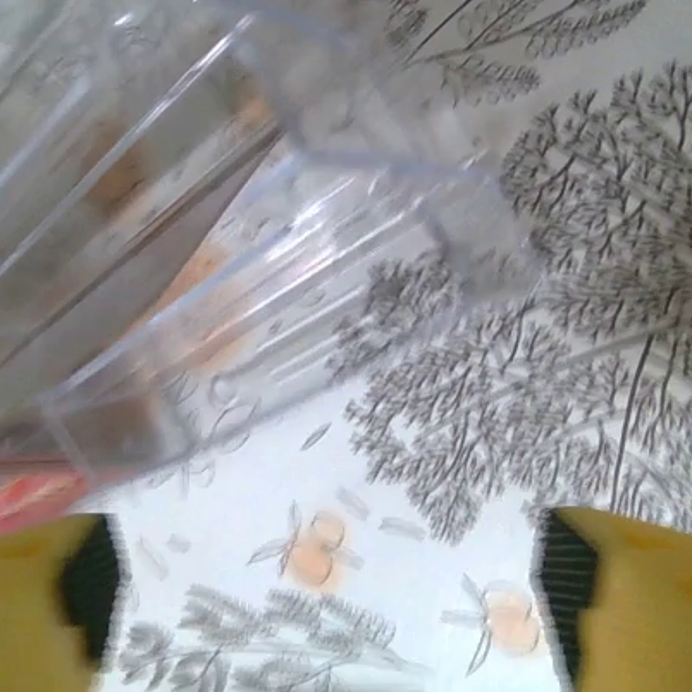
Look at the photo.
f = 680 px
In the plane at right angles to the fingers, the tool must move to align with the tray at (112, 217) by 0.05 metres to the left and 0.02 metres up.
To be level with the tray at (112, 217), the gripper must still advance 0.09 metres.
